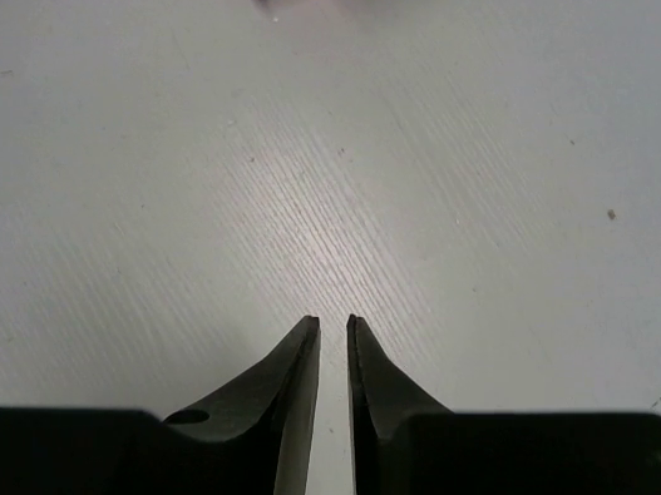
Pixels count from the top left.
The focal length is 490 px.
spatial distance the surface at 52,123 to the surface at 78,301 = 100 millimetres
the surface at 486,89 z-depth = 324 millimetres
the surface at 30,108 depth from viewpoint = 279 millimetres
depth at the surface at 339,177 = 298 millimetres
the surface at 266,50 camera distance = 305 millimetres
